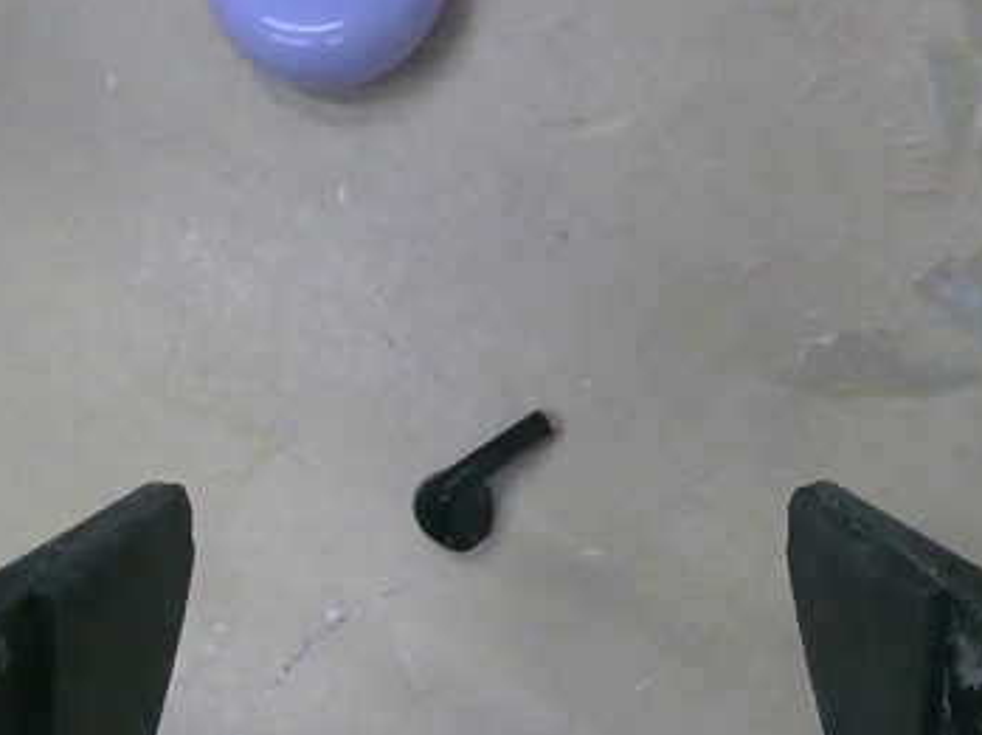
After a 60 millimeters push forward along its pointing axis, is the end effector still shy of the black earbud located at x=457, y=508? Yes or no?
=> no
